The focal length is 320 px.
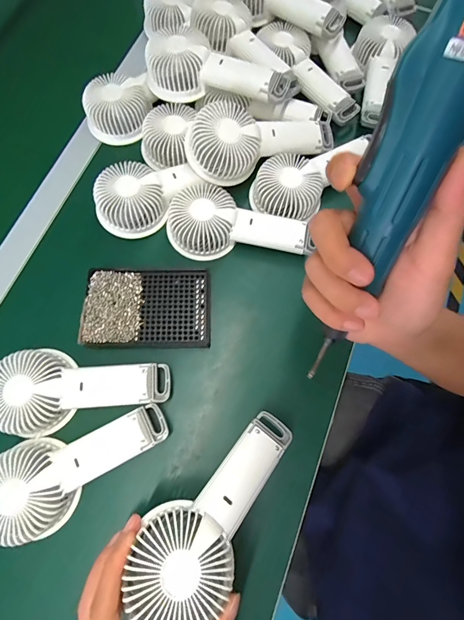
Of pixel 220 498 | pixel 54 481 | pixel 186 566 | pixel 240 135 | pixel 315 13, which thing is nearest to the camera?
pixel 186 566

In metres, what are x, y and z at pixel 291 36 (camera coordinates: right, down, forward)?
(0.079, -0.366, 0.435)

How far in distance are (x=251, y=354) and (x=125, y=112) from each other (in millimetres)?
354

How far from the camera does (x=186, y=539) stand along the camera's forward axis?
0.24 metres

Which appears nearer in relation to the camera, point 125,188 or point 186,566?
point 186,566

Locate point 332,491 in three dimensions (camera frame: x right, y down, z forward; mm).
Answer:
(117, 211, 378)

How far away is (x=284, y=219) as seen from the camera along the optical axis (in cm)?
38.8

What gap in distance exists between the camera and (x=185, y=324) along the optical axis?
14.24 inches

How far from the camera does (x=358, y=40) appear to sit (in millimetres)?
467

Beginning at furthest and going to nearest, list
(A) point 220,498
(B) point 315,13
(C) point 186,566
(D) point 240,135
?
(B) point 315,13
(D) point 240,135
(A) point 220,498
(C) point 186,566

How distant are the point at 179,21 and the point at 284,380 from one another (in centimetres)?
50.8

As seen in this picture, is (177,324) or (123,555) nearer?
(123,555)

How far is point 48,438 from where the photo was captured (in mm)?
334

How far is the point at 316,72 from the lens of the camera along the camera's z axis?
17.31 inches

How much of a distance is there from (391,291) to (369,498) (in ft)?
0.83

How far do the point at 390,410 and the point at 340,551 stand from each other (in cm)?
17.2

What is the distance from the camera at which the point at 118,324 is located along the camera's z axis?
0.35 metres

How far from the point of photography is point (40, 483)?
0.29 metres

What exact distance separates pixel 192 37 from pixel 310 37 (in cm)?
17.4

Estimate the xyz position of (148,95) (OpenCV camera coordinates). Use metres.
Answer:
(-0.110, -0.281, 0.425)

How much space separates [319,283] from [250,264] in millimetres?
192

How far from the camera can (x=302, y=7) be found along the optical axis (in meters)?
0.43

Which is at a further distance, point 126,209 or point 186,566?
point 126,209
